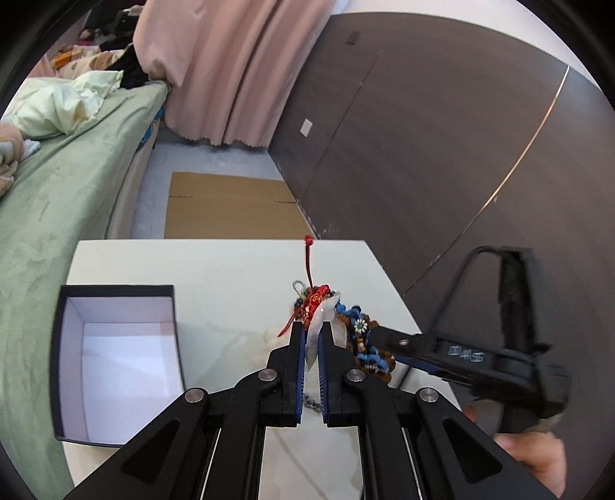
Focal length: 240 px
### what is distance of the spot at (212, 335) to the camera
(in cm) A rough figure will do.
20 cm

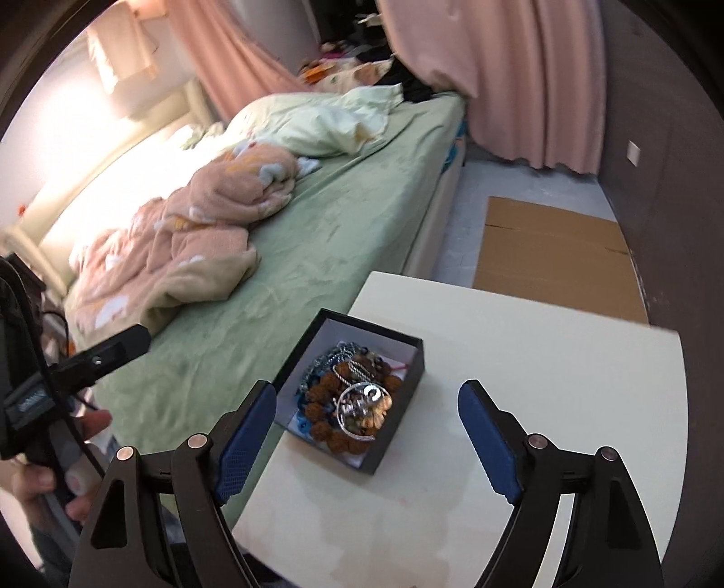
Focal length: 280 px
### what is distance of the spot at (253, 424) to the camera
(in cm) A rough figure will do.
8 cm

